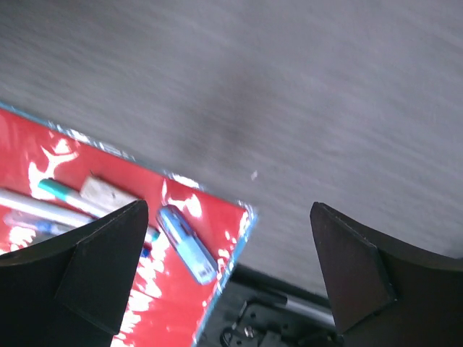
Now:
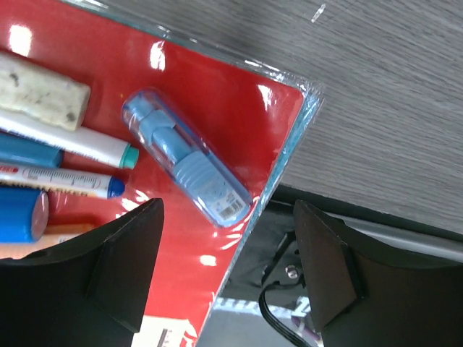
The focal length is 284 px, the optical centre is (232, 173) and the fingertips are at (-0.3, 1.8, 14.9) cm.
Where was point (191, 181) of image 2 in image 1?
[186, 253]
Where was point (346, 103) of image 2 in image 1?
[274, 217]
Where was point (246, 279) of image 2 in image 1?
[218, 336]
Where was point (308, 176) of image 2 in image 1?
[257, 261]
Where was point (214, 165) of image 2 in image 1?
[199, 247]
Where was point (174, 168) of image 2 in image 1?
[178, 246]
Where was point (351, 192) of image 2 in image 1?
[287, 274]
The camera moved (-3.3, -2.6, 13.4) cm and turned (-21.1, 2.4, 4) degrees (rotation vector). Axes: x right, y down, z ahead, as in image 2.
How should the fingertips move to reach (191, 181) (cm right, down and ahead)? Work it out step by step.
In image 1: (186, 253)
Lens distortion: small
Corrected for the turn = (186, 253) rotated by (21.1, -2.4, -4) degrees = (177, 150)
Shift in y = 150 - 181 = -31 px
Pixels from centre = 150 - 173 = -23 px
Depth = (focal length * move down - pixels from centre * move ahead) / shift = (284 * (-2.6) - (-23) * 13.4) / (-31) = (-738.4 - (-308.2)) / (-31) = -430.2 / (-31) = 13.9 cm
Right of the camera = (x - centre x) * depth / focal length = (191 - 232) * 13.9 / 284 = -2.0 cm
Down from the camera = (y - centre y) * depth / focal length = (181 - 173) * 13.9 / 284 = 0.4 cm
Offset = (right, down, depth) - fingertips = (-2.0, 0.4, 13.9) - (-0.3, 1.8, 14.9) = (-1.7, -1.4, -1.0) cm
Is that point where the fingertips would close? maybe
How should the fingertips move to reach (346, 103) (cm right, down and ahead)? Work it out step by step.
In image 1: (274, 217)
Lens distortion: small
Corrected for the turn = (274, 217) rotated by (21.1, -2.4, -4) degrees = (262, 109)
Shift in x = 262 - 346 = -84 px
Pixels from centre = 262 - 232 = 30 px
Depth = (focal length * move right - pixels from centre * move ahead) / shift = (284 * (-3.3) - 30 * 13.4) / (-84) = (-937.2 - 402) / (-84) = -1339.2 / (-84) = 15.9 cm
Right of the camera = (x - centre x) * depth / focal length = (346 - 232) * 15.9 / 284 = 6.4 cm
Down from the camera = (y - centre y) * depth / focal length = (103 - 173) * 15.9 / 284 = -3.9 cm
Offset = (right, down, depth) - fingertips = (6.4, -3.9, 15.9) - (-0.3, 1.8, 14.9) = (6.7, -5.7, 1.0) cm
Is that point where the fingertips would close? no
